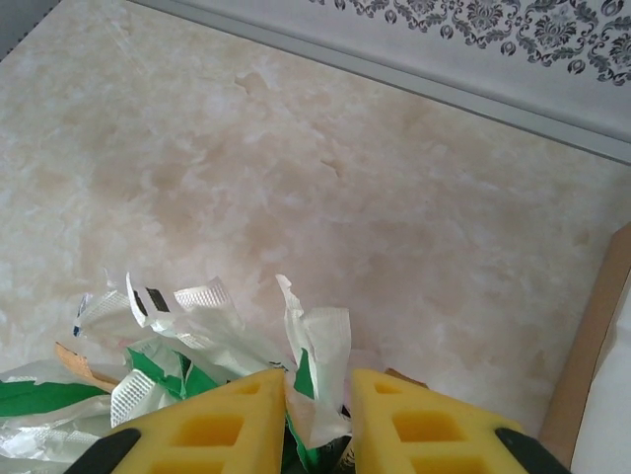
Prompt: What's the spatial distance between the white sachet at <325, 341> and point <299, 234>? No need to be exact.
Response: The white sachet at <325, 341> and point <299, 234> sit about 26 cm from each other.

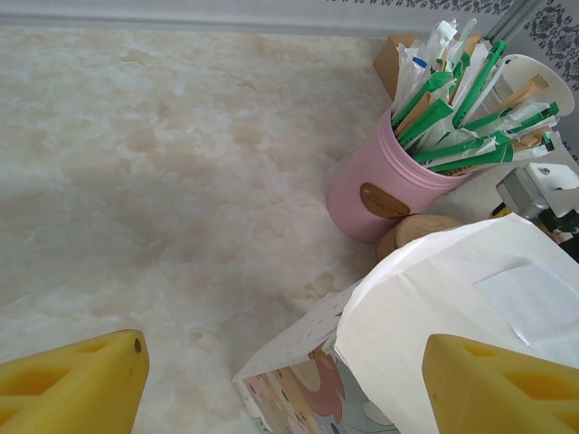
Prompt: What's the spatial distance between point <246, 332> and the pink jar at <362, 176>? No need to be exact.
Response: Point <246, 332> and the pink jar at <362, 176> sit about 20 cm from each other.

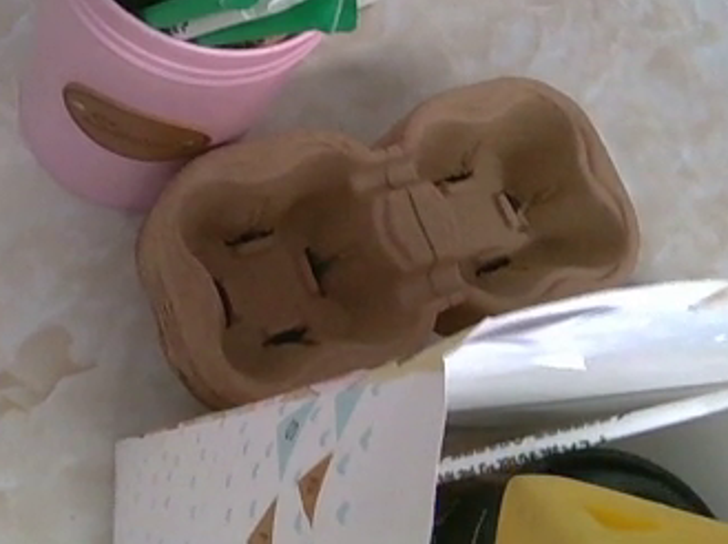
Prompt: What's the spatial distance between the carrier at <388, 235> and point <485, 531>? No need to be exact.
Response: The carrier at <388, 235> and point <485, 531> sit about 12 cm from each other.

